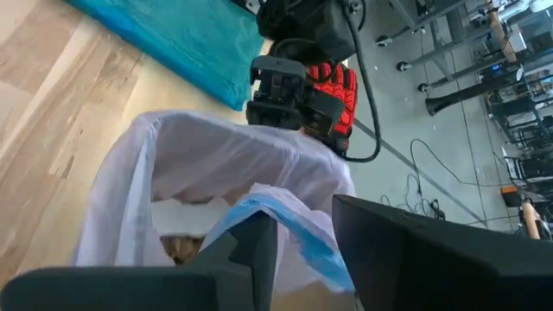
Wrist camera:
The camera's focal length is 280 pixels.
[request] How far away does the surface at x=445, y=90 sit from the point where this was shot? I need it in metres. Number only.
[reply] 3.94
[request] How far away does the surface at x=327, y=120 sit from the point where this was shot? I need it in metres. Number only.
[reply] 0.35
[request] How far away does the surface at x=502, y=201 sit from the point where this was shot? I need it in metres. Number only.
[reply] 5.09
[request] How far away does the surface at x=371, y=179 sit from the point where this was shot? I need it in metres. Number only.
[reply] 2.38
[request] How far away does the surface at x=119, y=60 sit from the point where this was shot? I need it in metres. Number only.
[reply] 0.39
[request] How far away does the surface at x=511, y=111 sit from the point where this was shot? I need it in metres. Number only.
[reply] 4.87
[request] the camera and the surface at x=423, y=123 less than 4.5m apart? Answer yes or no.
[reply] yes
